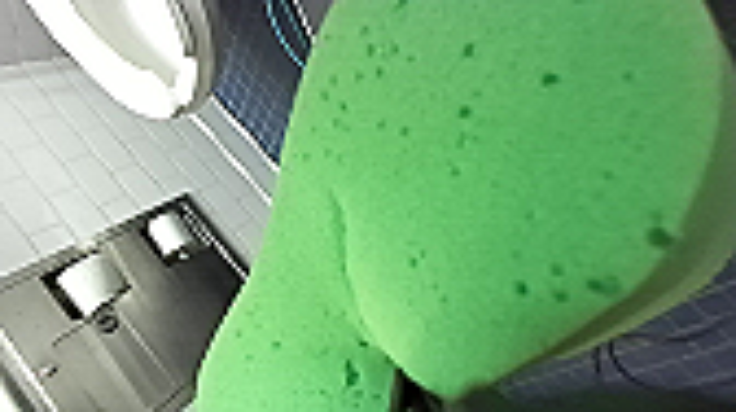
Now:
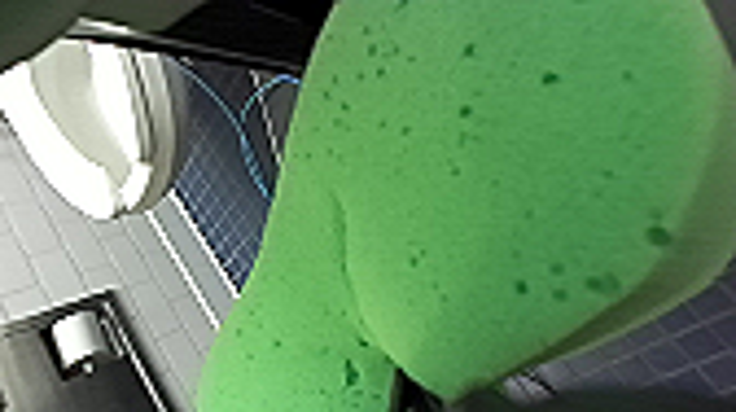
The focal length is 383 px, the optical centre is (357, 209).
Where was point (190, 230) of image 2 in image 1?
[242, 136]
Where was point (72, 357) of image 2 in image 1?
[168, 248]
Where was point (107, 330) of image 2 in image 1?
[190, 226]
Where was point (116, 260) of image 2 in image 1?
[185, 170]
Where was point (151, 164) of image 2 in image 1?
[195, 57]
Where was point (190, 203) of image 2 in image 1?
[235, 111]
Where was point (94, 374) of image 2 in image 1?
[190, 261]
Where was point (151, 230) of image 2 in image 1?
[207, 140]
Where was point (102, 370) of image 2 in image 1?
[196, 257]
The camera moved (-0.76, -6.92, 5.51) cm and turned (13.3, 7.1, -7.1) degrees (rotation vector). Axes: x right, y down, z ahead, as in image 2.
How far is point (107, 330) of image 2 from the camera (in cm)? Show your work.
Same point in image 1: (190, 226)
Lens distortion: small
With the camera's turn undone = (190, 226) rotated by (-13.3, -7.1, 7.1) degrees = (116, 295)
Shift in y = 295 - 330 = -35 px
Pixels from centre = 295 - 209 = 86 px
Depth = (focal length * move down - pixels from centre * move ahead) / shift = (383 * (-6.92) - 86 * 5.51) / (-35) = (-2650.36 - 473.86) / (-35) = -3124.22 / (-35) = 89.3 cm
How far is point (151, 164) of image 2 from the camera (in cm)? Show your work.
Same point in image 1: (195, 57)
Lens distortion: small
With the camera's turn undone = (195, 57) rotated by (-13.3, -7.1, 7.1) degrees = (164, 126)
Shift in y = 126 - 164 = -38 px
Pixels from centre = 126 - 209 = -83 px
Depth = (focal length * move down - pixels from centre * move ahead) / shift = (383 * (-6.92) - (-83) * 5.51) / (-38) = (-2650.36 - (-457.33)) / (-38) = -2193.03 / (-38) = 57.7 cm
